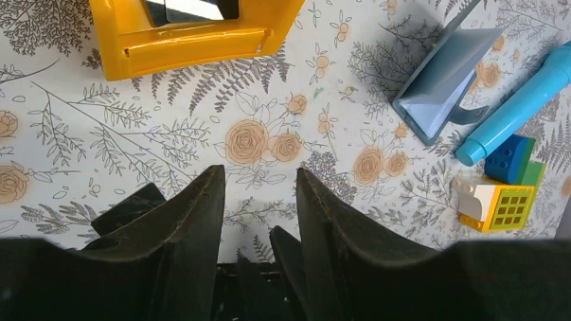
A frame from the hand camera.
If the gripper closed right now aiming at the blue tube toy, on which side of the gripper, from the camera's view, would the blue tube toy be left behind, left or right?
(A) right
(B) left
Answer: (A)
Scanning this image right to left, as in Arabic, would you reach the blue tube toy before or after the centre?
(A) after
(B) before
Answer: (B)
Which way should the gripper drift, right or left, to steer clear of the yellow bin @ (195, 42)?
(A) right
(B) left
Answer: (A)
